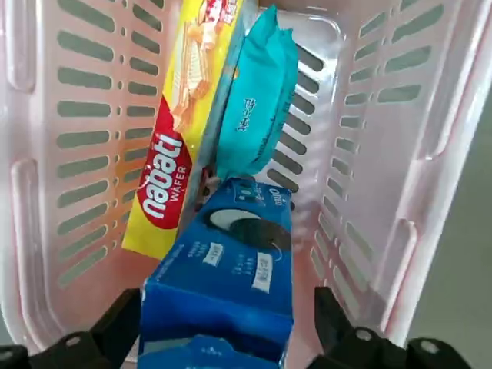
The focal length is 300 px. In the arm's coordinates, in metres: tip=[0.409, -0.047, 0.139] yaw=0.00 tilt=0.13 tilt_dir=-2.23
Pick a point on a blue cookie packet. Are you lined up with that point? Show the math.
Blue cookie packet: pixel (224, 292)
Where the gripper would land: (230, 290)
Offset right in the picture ≈ 0.003 m
Offset up in the picture ≈ 0.021 m
Picture right, in the arm's axes = (cos(yaw), sin(yaw)) = (cos(0.00), sin(0.00)) = (1.000, 0.000)
Picture up, in the arm's axes = (-sin(yaw), cos(yaw)) = (0.000, 1.000)
Move = offset right × picture right + offset up × picture up = 0.003 × (1.000, 0.000) + 0.021 × (0.000, 1.000) = (0.003, 0.021) m
Goal = tip + move = (0.409, -0.047) + (0.003, 0.021) = (0.412, -0.026) m
Length of the move = √(0.003² + 0.021²) = 0.021 m
Lined up (within 0.02 m)? 0.021 ≥ 0.02, so no
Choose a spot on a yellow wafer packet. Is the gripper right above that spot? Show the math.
Yellow wafer packet: pixel (181, 146)
Where the gripper would land: (230, 290)
Offset right in the picture ≈ -0.034 m
Offset up in the picture ≈ 0.071 m
Picture right, in the arm's axes = (cos(yaw), sin(yaw)) = (cos(0.00), sin(0.00)) = (1.000, 0.000)
Picture up, in the arm's axes = (-sin(yaw), cos(yaw)) = (0.000, 1.000)
Move = offset right × picture right + offset up × picture up = -0.034 × (1.000, 0.000) + 0.071 × (0.000, 1.000) = (-0.034, 0.071) m
Goal = tip + move = (0.409, -0.047) + (-0.034, 0.071) = (0.375, 0.024) m
Length of the move = √((-0.034)² + 0.071²) = 0.079 m
Lined up (within 0.02 m)? 0.079 ≥ 0.02, so no
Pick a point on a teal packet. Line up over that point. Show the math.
Teal packet: pixel (257, 107)
Where the gripper would land: (230, 290)
Offset right in the picture ≈ 0.010 m
Offset up in the picture ≈ 0.096 m
Picture right, in the arm's axes = (cos(yaw), sin(yaw)) = (cos(0.00), sin(0.00)) = (1.000, 0.000)
Picture up, in the arm's axes = (-sin(yaw), cos(yaw)) = (0.000, 1.000)
Move = offset right × picture right + offset up × picture up = 0.010 × (1.000, 0.000) + 0.096 × (0.000, 1.000) = (0.010, 0.096) m
Goal = tip + move = (0.409, -0.047) + (0.010, 0.096) = (0.419, 0.049) m
Length of the move = √(0.010² + 0.096²) = 0.097 m
Lined up before the move (within 0.02 m)? 0.097 ≥ 0.02, so no
